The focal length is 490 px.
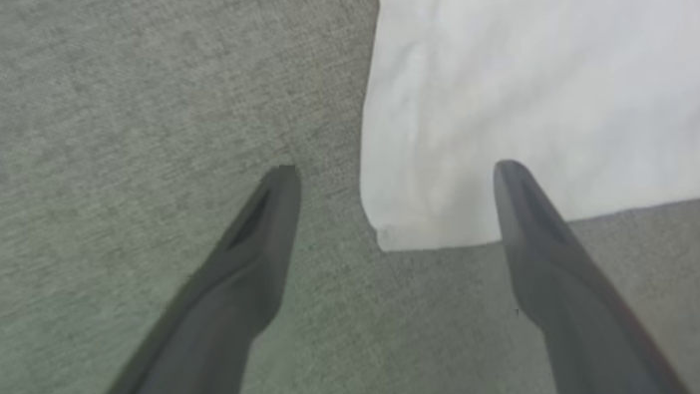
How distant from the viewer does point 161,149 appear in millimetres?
122

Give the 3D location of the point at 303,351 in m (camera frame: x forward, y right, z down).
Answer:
(0.128, -0.011, 0.038)

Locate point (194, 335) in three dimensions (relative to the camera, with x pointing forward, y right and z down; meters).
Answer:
(0.075, -0.022, 0.019)

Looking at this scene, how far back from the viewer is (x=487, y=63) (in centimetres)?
12.3

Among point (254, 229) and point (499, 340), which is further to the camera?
point (499, 340)

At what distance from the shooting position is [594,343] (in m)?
0.065

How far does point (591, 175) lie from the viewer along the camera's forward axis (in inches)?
5.07

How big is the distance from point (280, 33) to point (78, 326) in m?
0.083

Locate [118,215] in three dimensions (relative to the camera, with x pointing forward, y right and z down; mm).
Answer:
(122, -53, 4)

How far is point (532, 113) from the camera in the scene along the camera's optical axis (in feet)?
0.412

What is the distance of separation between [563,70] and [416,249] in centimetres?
6.3

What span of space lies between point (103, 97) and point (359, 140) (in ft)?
0.199

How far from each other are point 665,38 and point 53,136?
161 mm

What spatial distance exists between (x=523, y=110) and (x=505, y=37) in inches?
0.79

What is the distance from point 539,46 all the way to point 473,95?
0.077ft

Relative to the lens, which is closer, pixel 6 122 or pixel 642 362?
pixel 642 362

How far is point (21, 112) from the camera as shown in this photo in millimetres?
120

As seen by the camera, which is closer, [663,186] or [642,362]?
[642,362]

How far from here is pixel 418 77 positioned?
0.122 meters

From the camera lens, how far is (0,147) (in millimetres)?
120

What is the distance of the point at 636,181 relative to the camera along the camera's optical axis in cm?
13.0

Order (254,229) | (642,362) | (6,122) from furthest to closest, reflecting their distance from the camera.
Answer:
(6,122) → (254,229) → (642,362)

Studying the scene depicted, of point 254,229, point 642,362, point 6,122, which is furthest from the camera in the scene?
point 6,122
